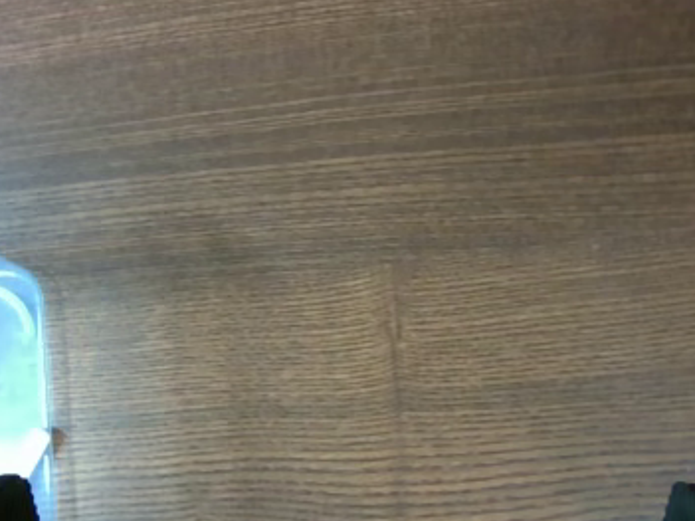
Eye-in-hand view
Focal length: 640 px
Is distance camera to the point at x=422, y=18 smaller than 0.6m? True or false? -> true
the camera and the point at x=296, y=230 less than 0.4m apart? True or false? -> true
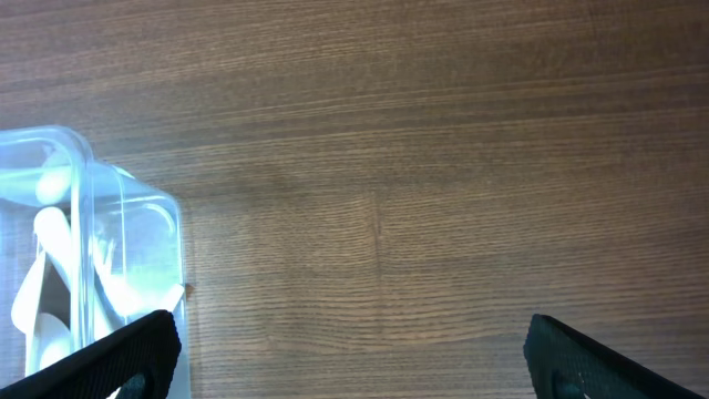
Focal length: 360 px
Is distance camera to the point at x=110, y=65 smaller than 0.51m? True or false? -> true
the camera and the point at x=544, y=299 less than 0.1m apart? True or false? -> false
